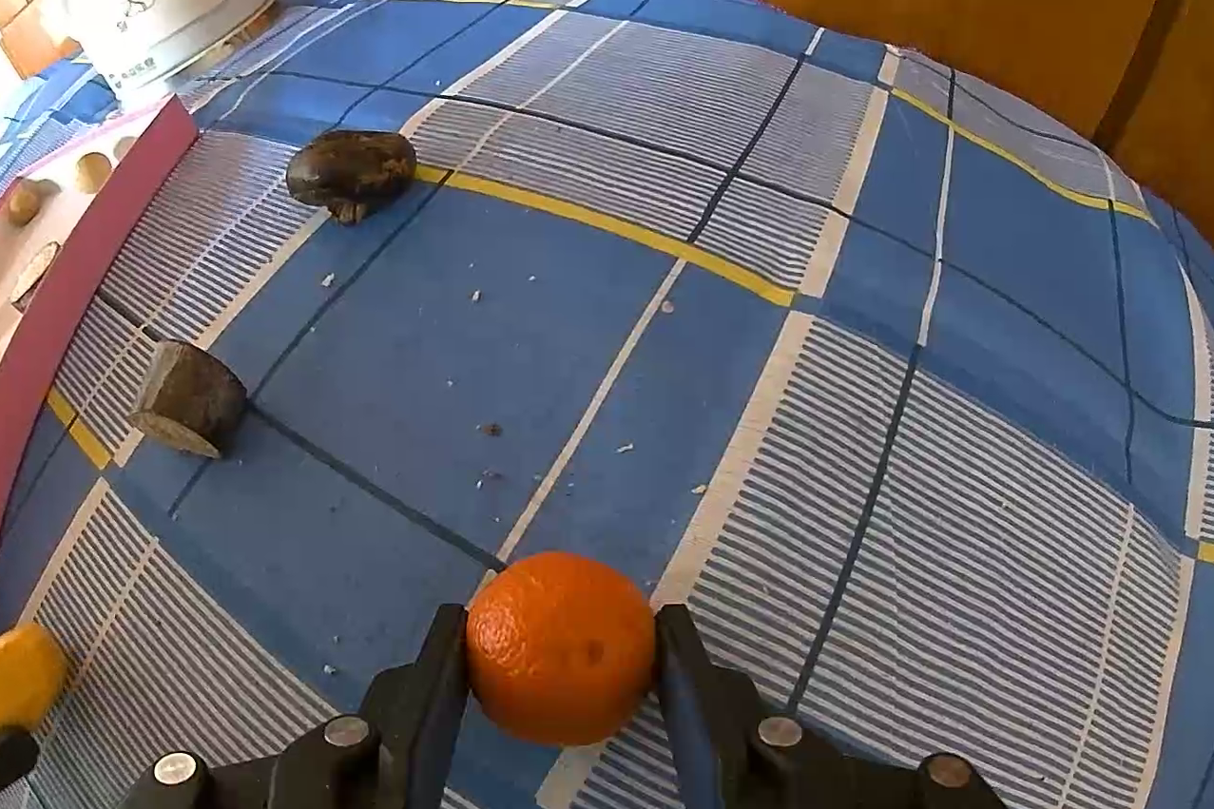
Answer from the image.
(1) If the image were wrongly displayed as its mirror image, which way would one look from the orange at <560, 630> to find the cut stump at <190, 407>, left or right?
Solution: right
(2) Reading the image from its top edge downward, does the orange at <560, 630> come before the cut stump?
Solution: no
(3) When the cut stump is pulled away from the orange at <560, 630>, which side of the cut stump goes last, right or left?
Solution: right
